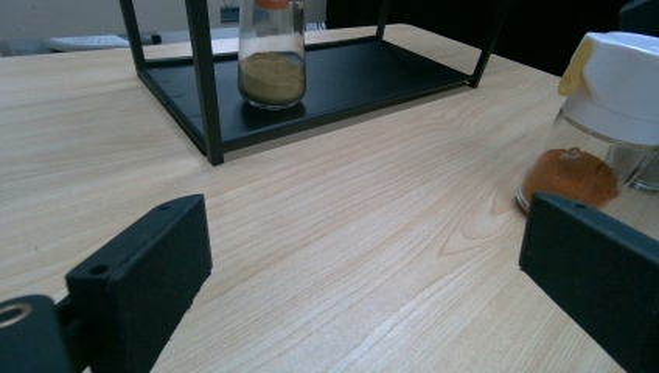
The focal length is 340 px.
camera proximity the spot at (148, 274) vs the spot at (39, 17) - the spot at (148, 274)
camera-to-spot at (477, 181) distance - 336 millimetres
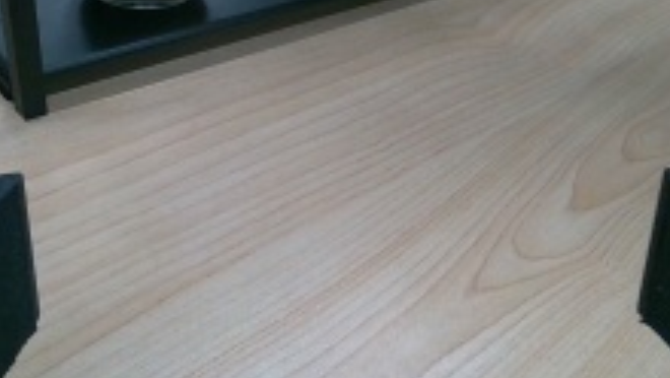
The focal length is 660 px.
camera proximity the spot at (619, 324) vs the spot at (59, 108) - the spot at (619, 324)
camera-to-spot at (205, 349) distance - 221 millimetres
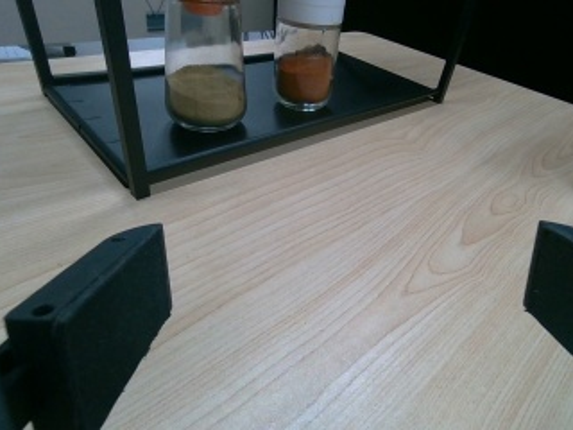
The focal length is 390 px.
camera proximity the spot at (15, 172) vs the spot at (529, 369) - the spot at (529, 369)
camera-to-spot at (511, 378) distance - 208 millimetres
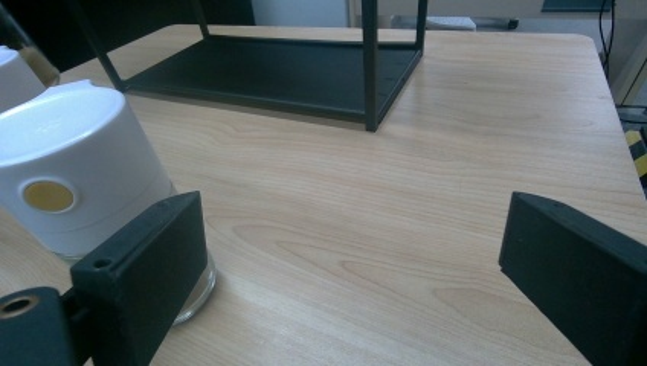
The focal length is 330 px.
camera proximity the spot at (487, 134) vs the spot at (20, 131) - the spot at (20, 131)
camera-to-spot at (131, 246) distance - 62 millimetres
